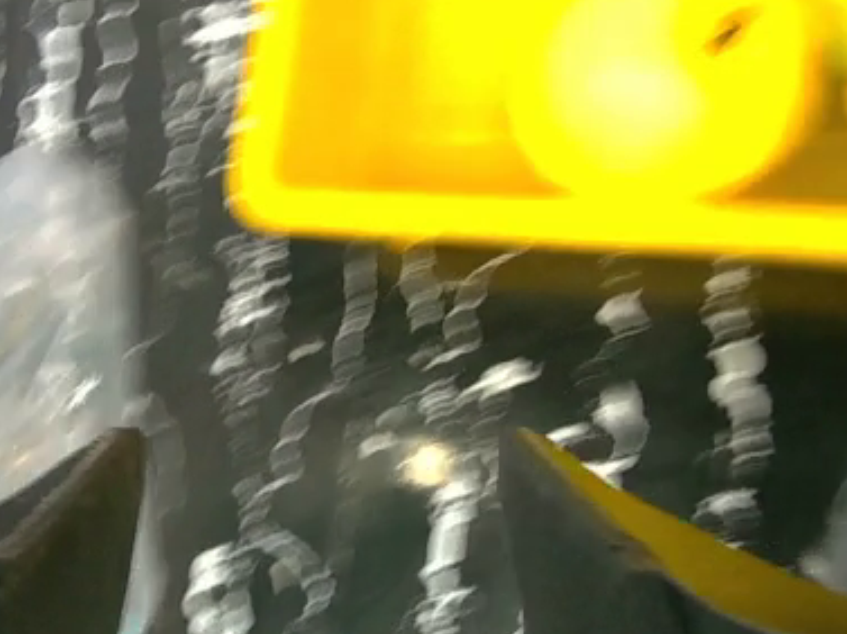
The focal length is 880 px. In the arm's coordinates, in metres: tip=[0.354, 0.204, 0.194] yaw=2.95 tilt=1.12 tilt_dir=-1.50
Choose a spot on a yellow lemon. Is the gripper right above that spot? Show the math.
Yellow lemon: at (675, 68)
Going straight down, the gripper lands at: (571, 470)
Error right in the image ≈ 0.052 m
Error up in the image ≈ 0.103 m
Image right, in the arm's axes = (cos(yaw), sin(yaw)) = (cos(2.95), sin(2.95)) = (-0.982, 0.190)
Image up, in the arm's axes = (-sin(yaw), cos(yaw)) = (-0.190, -0.982)
Move = error right * image right + error up * image up = 0.052 * (-0.982, 0.190) + 0.103 * (-0.190, -0.982) = (-0.071, -0.091) m
New position = tip + move = (0.354, 0.204) + (-0.071, -0.091) = (0.283, 0.113) m
Distance to move = sqrt((-0.071)^2 + (-0.091)^2) = 0.115 m
Lined up (within 0.02 m)? 0.115 >= 0.02, so no
